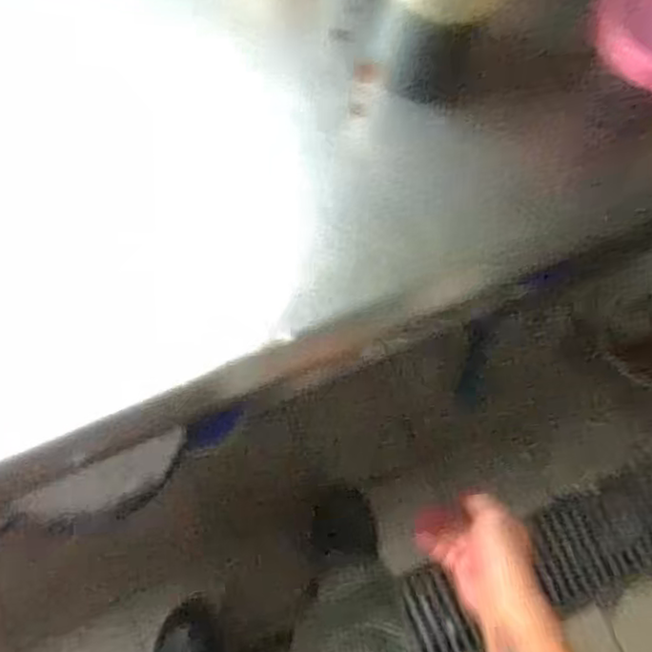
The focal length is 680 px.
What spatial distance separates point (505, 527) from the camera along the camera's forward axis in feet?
1.934

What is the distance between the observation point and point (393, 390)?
141.3 centimetres

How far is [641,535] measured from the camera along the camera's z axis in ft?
4.582

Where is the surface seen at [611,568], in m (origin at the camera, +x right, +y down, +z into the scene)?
(0.576, 0.493, 1.378)

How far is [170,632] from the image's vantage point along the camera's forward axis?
1.226 metres

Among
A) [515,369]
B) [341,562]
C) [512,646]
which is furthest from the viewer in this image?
[515,369]

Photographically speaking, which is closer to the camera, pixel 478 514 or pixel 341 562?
pixel 478 514

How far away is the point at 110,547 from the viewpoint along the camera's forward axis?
4.193 feet

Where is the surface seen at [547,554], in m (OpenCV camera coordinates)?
(0.450, 0.467, 1.385)

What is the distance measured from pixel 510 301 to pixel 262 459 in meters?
0.573

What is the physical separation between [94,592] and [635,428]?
3.656 ft

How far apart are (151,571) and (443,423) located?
0.648 m

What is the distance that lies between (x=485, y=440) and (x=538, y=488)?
5.53 inches

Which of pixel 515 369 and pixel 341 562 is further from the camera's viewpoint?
pixel 515 369

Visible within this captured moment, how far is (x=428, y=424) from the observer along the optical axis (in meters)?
1.411

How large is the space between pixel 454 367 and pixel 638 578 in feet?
1.792

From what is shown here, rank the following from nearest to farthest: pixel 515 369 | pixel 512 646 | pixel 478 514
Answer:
pixel 512 646, pixel 478 514, pixel 515 369

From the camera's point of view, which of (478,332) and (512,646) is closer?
(512,646)

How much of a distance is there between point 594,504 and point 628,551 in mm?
109

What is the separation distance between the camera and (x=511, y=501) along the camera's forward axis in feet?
4.553

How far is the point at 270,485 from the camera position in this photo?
1.284m

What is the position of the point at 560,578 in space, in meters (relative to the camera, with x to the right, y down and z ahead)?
(0.479, 0.518, 1.389)

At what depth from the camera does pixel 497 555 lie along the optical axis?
1.892 feet
